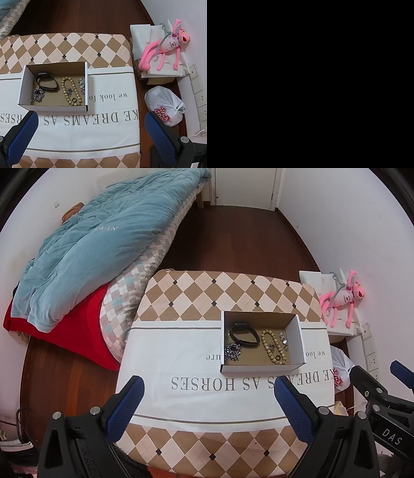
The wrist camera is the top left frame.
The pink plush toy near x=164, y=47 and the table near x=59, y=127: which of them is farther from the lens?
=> The pink plush toy.
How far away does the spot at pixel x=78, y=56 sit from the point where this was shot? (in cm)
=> 42.1 centimeters.
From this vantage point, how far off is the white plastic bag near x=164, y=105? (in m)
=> 0.681 meters.
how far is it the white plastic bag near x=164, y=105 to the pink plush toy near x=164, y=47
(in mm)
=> 373 millimeters.
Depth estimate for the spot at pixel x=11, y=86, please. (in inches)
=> 13.8 inches.
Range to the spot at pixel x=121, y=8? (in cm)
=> 129.0 centimeters.
